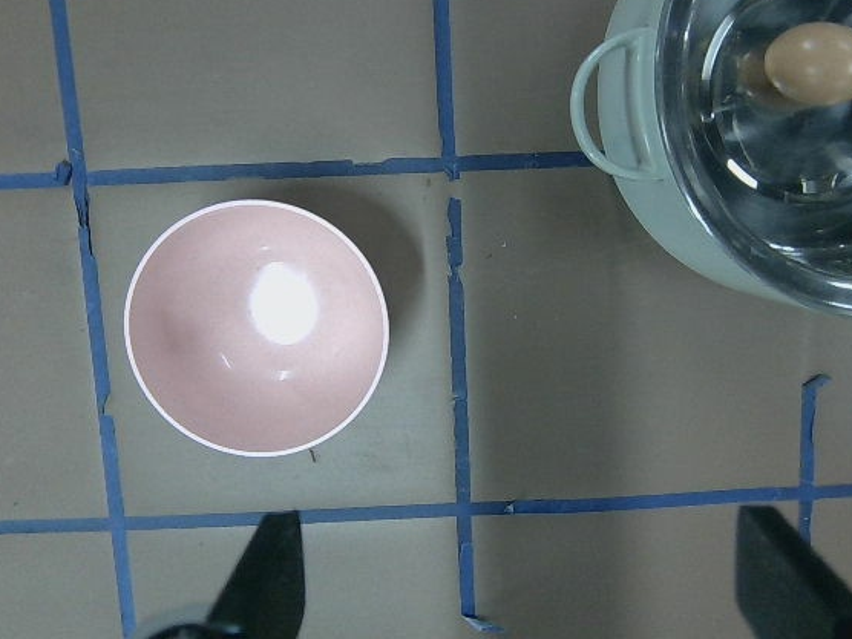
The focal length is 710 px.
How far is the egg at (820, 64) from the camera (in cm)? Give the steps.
Actual size ≈ 3.7 cm
Edge pixels: (820, 22), (820, 106)
Size in pixels = 106 - 22 = 84 px
Depth = focal length × actual size / size in pixels = 710 × 3.7 / 84 = 31.3 cm
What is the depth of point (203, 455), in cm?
48.6
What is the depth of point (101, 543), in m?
0.493
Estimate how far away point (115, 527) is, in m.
0.492
